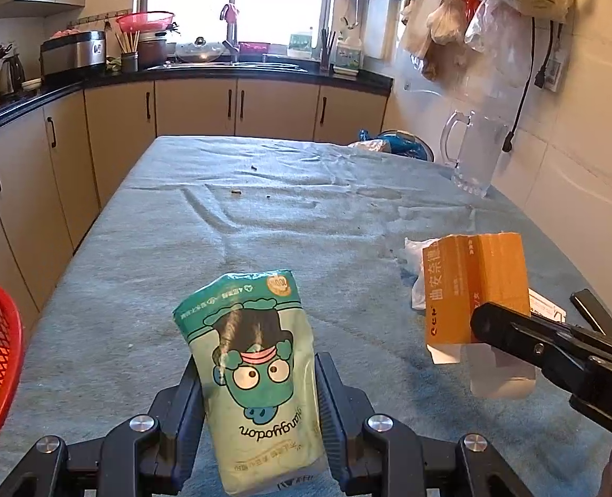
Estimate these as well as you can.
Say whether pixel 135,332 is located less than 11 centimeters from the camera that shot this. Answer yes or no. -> No
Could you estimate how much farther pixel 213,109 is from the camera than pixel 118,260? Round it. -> 108 centimeters
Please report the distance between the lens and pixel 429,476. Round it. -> 6 centimeters
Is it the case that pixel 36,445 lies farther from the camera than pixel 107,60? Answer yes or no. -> No
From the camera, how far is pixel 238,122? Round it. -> 137 centimeters
